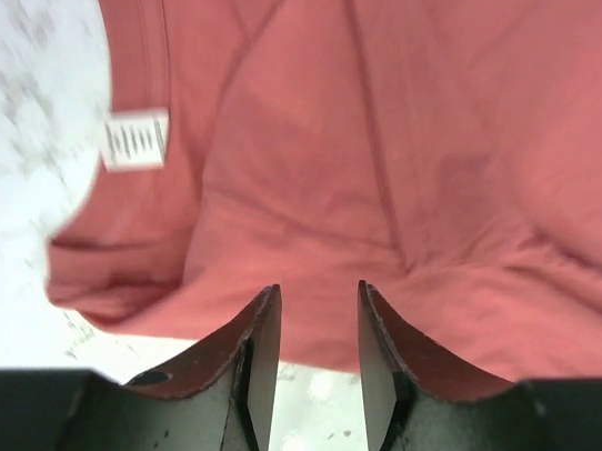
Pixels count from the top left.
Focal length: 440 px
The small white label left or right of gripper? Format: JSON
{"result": "left"}

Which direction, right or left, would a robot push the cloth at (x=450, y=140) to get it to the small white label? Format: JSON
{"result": "left"}

